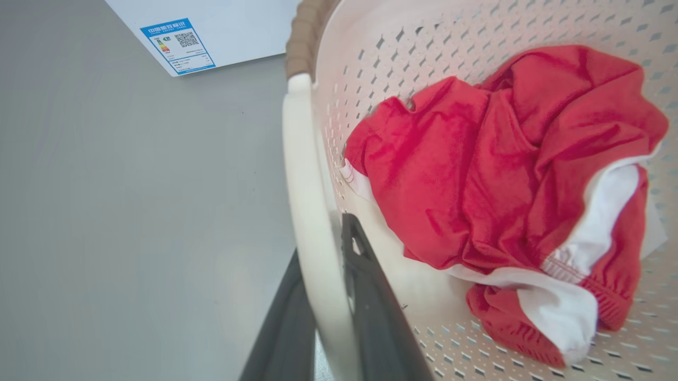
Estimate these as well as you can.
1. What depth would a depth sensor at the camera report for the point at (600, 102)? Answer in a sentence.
It's roughly 15.2 centimetres from the lens.
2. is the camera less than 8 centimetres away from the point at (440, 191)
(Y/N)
N.
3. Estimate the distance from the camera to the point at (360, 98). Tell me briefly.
Maybe 16.8 centimetres.
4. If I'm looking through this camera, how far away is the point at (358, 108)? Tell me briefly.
Maybe 17.3 centimetres.
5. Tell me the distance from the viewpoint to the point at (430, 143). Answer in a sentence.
That's 19.1 centimetres.
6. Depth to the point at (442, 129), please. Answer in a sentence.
It's 19.2 centimetres away.
